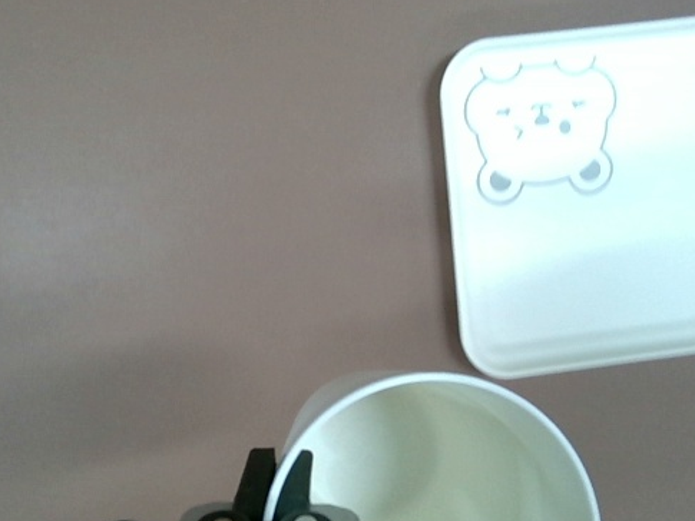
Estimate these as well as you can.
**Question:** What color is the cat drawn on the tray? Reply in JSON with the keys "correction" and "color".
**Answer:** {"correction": "The animal drawn on the tray looks like a bear, not a cat.", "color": "gray outline on white"}

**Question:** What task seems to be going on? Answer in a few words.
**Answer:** Gripping a cup by its rim

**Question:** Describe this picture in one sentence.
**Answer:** A black gripper is at the rim of a white cup on a brownish surface, next to a white tray with rounded corners and a cartoon animal face drawn on it.

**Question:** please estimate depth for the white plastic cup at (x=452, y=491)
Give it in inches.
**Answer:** 7.7 in

